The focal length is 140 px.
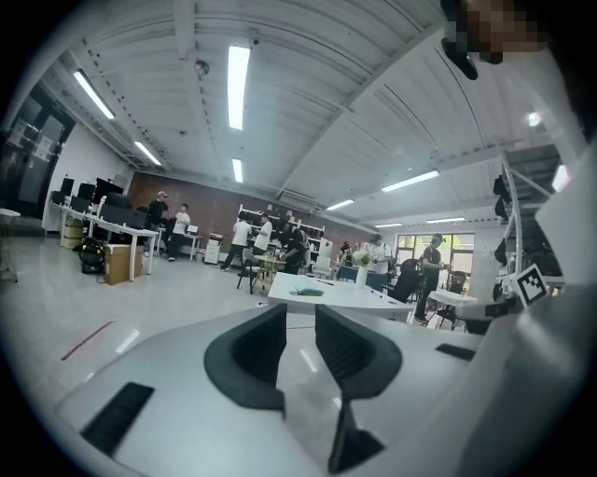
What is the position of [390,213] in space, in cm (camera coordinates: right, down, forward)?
(333.6, -90.3, 479.4)

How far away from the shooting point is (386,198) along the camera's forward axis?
149.09 inches

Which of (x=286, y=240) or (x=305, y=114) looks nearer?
(x=305, y=114)

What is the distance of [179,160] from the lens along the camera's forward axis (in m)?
3.170

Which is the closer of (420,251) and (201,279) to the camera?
(201,279)

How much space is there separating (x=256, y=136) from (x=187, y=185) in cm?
353.8

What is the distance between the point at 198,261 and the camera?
3.747 m

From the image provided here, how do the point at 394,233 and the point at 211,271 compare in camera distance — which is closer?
the point at 211,271

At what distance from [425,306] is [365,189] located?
3.109m

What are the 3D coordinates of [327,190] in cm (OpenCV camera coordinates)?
(79.2, -144.7, 416.0)

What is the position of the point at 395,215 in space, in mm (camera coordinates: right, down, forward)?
(3487, -827, 4712)

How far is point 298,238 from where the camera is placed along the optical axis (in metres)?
2.579

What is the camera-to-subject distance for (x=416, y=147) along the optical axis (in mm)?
1705

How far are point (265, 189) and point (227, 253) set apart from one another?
2.582 metres

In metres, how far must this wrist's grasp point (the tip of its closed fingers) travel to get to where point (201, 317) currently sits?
1.880

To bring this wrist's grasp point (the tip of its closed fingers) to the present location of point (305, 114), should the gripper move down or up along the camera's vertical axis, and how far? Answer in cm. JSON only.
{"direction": "up", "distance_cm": 186.0}

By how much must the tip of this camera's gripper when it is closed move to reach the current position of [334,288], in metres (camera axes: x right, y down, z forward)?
(0.217, 0.299, 0.823)

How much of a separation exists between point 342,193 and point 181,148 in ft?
15.390

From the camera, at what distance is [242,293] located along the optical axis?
2340mm

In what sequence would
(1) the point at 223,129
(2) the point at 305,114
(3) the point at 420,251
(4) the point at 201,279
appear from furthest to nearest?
(3) the point at 420,251, (4) the point at 201,279, (1) the point at 223,129, (2) the point at 305,114

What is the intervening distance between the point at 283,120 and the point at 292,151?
2.585 ft

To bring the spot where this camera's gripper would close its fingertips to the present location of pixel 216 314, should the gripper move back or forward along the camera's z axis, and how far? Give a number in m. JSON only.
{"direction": "forward", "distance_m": 1.363}

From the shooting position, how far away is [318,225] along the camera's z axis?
17.443ft

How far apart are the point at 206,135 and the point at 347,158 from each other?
2.876 m

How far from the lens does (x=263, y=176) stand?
153.17 inches

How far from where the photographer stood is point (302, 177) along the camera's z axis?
3629 millimetres

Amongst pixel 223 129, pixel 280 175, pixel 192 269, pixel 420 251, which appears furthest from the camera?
pixel 420 251
